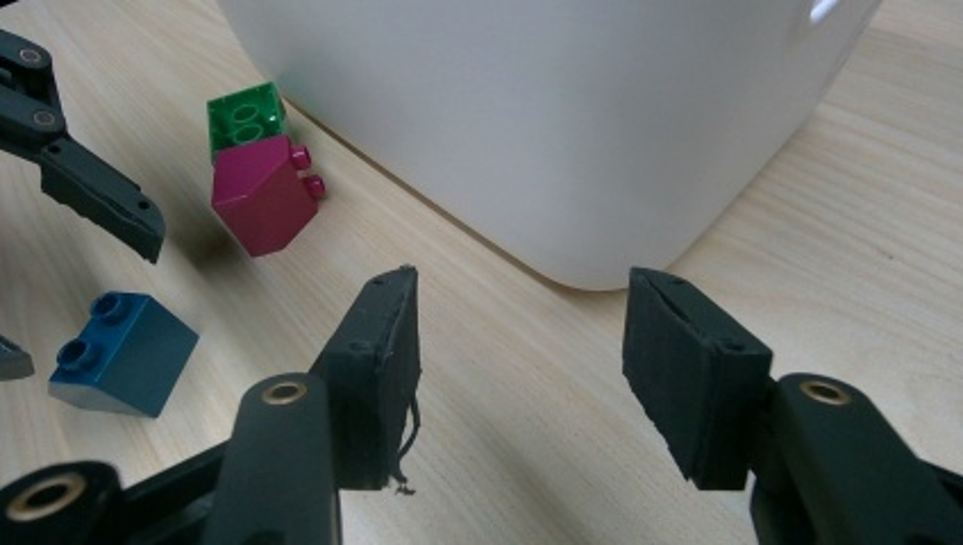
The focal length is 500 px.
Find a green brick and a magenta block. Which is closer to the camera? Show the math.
Green brick: pixel (246, 114), depth ~ 22.7 cm
Magenta block: pixel (266, 196), depth ~ 18.4 cm
Depths: 18.4 < 22.7
Closer: magenta block
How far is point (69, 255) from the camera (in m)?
0.212
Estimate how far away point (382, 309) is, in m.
0.084
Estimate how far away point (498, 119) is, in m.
0.122
